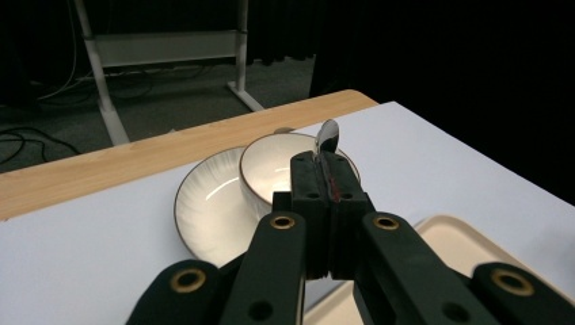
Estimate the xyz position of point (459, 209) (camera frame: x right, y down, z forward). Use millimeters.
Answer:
(218, 59, 372)

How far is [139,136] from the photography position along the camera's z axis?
4.755ft

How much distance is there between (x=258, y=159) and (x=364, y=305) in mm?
236

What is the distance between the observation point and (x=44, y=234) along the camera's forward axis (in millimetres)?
268

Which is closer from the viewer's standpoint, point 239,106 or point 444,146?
point 444,146

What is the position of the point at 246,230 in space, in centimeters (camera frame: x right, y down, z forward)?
(-4.2, 6.8, 29.5)

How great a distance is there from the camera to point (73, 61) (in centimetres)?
146.4

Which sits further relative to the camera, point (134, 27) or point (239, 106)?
point (239, 106)

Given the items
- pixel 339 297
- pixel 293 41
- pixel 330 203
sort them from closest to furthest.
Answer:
pixel 330 203, pixel 339 297, pixel 293 41

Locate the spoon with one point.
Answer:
(327,145)

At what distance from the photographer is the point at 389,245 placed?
6.5cm

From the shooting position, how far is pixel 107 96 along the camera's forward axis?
1.479 meters

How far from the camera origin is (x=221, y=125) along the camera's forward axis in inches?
18.80

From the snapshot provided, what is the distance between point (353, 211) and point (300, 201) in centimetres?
1.5

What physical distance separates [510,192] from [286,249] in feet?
1.550

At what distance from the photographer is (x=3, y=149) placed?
1.242 metres

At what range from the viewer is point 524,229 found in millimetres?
361

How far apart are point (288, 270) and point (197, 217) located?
25.3 cm
